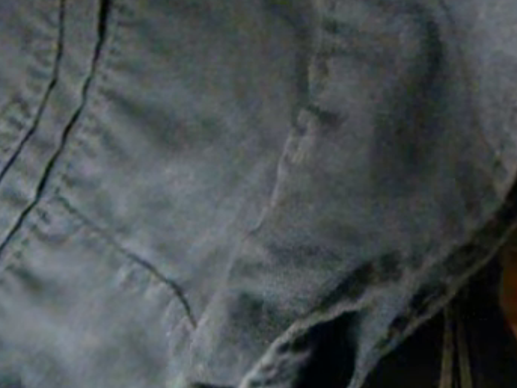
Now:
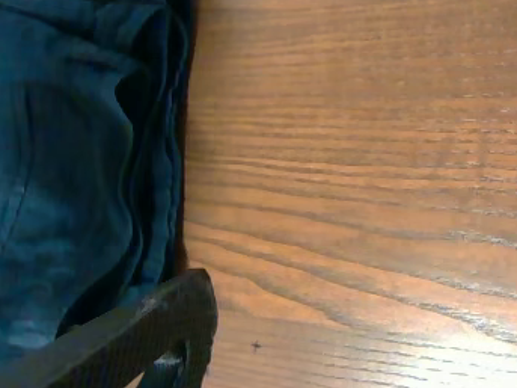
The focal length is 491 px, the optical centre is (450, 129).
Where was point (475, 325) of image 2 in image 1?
out of view
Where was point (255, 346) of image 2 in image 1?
out of view
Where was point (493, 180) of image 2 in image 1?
out of view
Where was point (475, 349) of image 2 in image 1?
out of view
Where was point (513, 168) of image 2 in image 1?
out of view
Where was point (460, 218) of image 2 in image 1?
out of view
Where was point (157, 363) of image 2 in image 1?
on the gripper
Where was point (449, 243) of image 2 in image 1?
out of view
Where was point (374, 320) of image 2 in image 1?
out of view
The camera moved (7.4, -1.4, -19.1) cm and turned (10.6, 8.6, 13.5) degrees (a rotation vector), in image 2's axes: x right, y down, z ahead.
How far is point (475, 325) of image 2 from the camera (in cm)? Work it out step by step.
In image 1: out of view, so can't triangulate
Depth: about 24.9 cm
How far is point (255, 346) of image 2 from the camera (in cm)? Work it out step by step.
In image 1: out of view, so can't triangulate
Depth: about 28.6 cm
